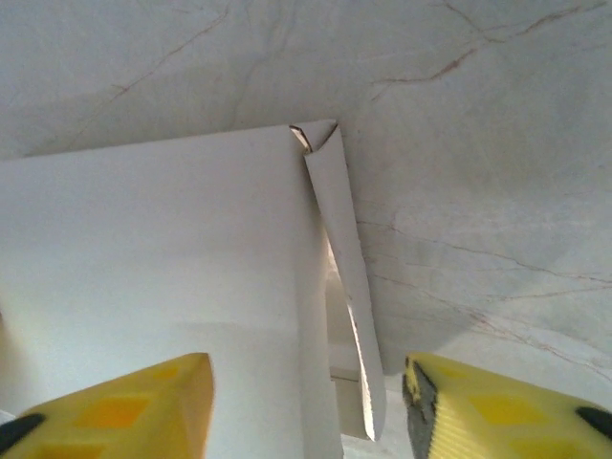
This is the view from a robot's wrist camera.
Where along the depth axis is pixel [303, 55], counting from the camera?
4.7 in

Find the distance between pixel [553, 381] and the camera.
5.6 in

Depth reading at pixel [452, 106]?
4.3 in

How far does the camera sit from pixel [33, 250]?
6.8 in

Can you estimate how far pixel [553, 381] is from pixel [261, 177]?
5.3 in

